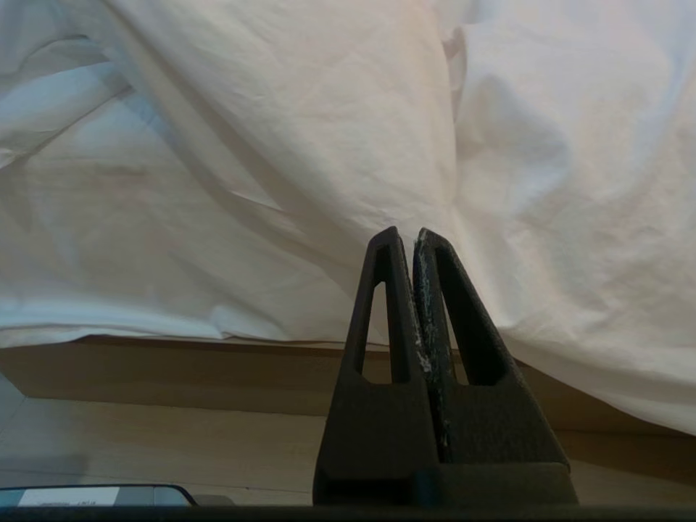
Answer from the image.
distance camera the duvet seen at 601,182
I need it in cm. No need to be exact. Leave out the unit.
32
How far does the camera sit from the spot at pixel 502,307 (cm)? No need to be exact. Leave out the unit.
33
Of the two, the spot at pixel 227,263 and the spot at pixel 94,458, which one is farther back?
spot at pixel 94,458
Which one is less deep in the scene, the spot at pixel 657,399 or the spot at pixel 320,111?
spot at pixel 320,111
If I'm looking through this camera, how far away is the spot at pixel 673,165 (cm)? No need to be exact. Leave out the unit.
33
